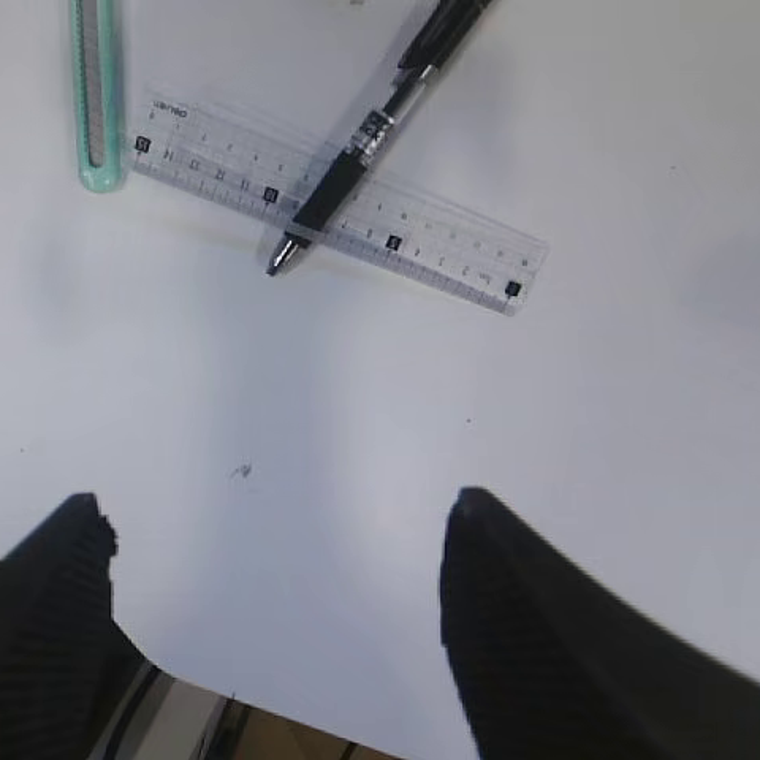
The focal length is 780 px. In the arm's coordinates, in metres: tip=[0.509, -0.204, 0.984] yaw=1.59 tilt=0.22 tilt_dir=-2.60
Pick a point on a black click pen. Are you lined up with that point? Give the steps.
Black click pen: at (420, 70)
Where the gripper would land: (314, 302)
Offset right in the picture ≈ 0.038 m
Offset up in the picture ≈ 0.086 m
Picture right, in the arm's axes = (cos(yaw), sin(yaw)) = (cos(1.59), sin(1.59)) = (-0.019, 1.000)
Picture up, in the arm's axes = (-sin(yaw), cos(yaw)) = (-1.000, -0.019)
Move = offset right × picture right + offset up × picture up = 0.038 × (-0.019, 1.000) + 0.086 × (-1.000, -0.019) = (-0.087, 0.036) m
Target = tip + move = (0.509, -0.204) + (-0.087, 0.036) = (0.422, -0.168) m
Distance to move = √((-0.087)² + 0.036²) = 0.094 m
Lined up (within 0.02 m)? 0.094 ≥ 0.02, so no
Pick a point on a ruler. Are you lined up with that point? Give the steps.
Ruler: at (205, 149)
Where the gripper would land: (314, 302)
Offset right in the picture ≈ -0.040 m
Offset up in the picture ≈ 0.058 m
Picture right, in the arm's axes = (cos(yaw), sin(yaw)) = (cos(1.59), sin(1.59)) = (-0.019, 1.000)
Picture up, in the arm's axes = (-sin(yaw), cos(yaw)) = (-1.000, -0.019)
Move = offset right × picture right + offset up × picture up = -0.040 × (-0.019, 1.000) + 0.058 × (-1.000, -0.019) = (-0.057, -0.041) m
Target = tip + move = (0.509, -0.204) + (-0.057, -0.041) = (0.452, -0.245) m
Distance to move = √((-0.057)² + (-0.041)²) = 0.070 m
Lined up (within 0.02 m)? 0.070 ≥ 0.02, so no
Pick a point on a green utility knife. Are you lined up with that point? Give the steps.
Green utility knife: at (103, 51)
Where the gripper would land: (314, 302)
Offset right in the picture ≈ -0.080 m
Offset up in the picture ≈ 0.094 m
Picture right, in the arm's axes = (cos(yaw), sin(yaw)) = (cos(1.59), sin(1.59)) = (-0.019, 1.000)
Picture up, in the arm's axes = (-sin(yaw), cos(yaw)) = (-1.000, -0.019)
Move = offset right × picture right + offset up × picture up = -0.080 × (-0.019, 1.000) + 0.094 × (-1.000, -0.019) = (-0.092, -0.082) m
Target = tip + move = (0.509, -0.204) + (-0.092, -0.082) = (0.417, -0.286) m
Distance to move = √((-0.092)² + (-0.082)²) = 0.123 m
Lined up (within 0.02 m)? 0.123 ≥ 0.02, so no
